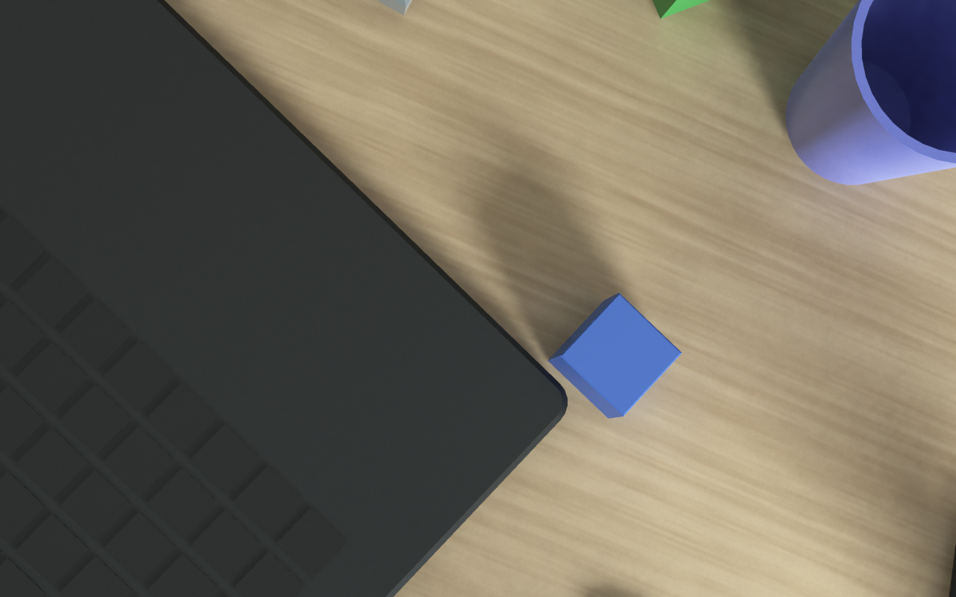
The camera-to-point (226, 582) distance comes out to 57.6 centimeters.
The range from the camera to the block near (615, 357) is 58.1 centimeters.
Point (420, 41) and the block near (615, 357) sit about 12.6 centimeters from each other.
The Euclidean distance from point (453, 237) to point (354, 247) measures 3.7 centimeters.
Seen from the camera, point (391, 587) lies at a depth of 58.1 centimeters.
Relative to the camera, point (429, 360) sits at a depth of 58.9 centimeters.
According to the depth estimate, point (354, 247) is 59.0 centimeters from the camera.
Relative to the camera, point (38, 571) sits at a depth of 56.9 centimeters.
